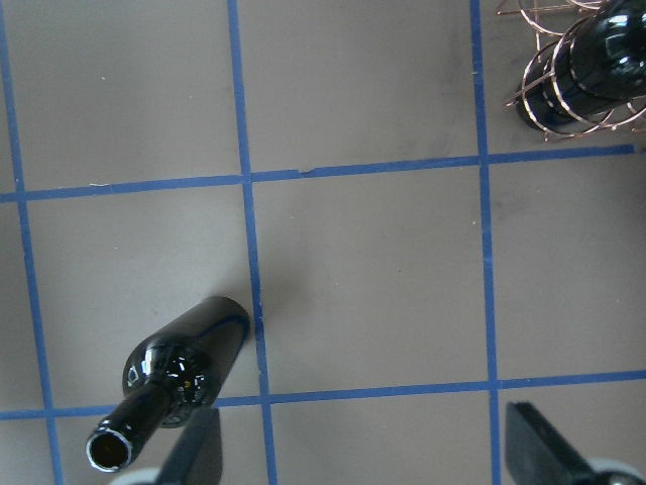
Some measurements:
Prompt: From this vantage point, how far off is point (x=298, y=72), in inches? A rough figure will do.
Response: 19

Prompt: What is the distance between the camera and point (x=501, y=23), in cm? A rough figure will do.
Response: 46

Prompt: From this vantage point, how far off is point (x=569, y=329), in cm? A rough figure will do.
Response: 49

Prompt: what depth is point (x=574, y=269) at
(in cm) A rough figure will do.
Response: 49

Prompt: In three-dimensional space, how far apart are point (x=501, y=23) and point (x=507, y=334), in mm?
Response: 318

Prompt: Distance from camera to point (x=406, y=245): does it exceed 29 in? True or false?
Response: False.

